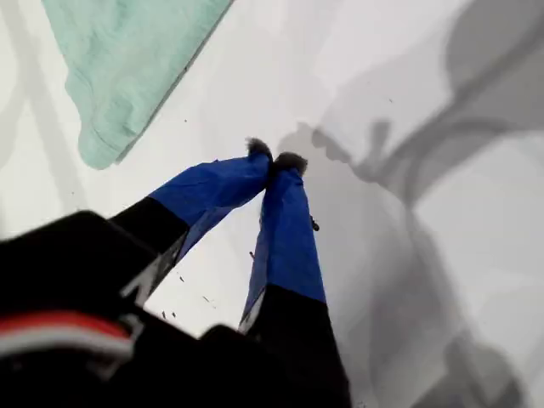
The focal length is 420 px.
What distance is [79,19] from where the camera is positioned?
9.97 inches

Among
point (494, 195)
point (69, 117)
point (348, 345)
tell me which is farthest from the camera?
point (69, 117)

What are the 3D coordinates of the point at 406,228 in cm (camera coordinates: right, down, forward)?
(4.9, 0.9, 14.8)

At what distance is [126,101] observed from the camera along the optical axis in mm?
234

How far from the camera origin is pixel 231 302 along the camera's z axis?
0.223m

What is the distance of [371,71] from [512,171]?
0.179ft

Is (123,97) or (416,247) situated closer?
(416,247)

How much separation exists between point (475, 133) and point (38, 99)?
33.0 cm

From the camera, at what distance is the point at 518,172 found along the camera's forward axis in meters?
0.122

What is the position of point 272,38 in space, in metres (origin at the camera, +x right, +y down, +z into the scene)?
(0.001, -0.066, 0.168)

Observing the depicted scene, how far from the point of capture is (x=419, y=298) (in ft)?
0.496

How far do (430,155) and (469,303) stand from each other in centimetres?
5.1

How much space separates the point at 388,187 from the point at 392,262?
0.028 m

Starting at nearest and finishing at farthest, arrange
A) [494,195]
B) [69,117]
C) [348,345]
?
[494,195] < [348,345] < [69,117]

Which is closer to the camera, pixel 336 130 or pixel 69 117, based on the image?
pixel 336 130

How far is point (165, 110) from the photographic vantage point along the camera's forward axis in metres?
0.224

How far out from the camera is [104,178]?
289 millimetres

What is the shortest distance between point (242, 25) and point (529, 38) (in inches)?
4.24

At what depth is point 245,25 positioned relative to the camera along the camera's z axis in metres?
0.176

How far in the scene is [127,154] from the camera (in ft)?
0.855

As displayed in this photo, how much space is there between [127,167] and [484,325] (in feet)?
0.695

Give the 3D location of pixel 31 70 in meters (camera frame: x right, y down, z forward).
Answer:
(-0.189, -0.106, 0.334)

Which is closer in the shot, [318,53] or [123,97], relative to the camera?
[318,53]
